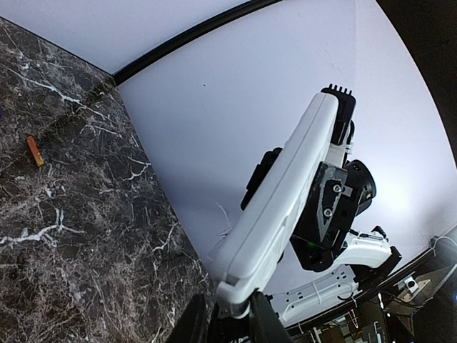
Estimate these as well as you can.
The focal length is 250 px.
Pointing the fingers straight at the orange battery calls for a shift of 26 centimetres left and 2 centimetres up.
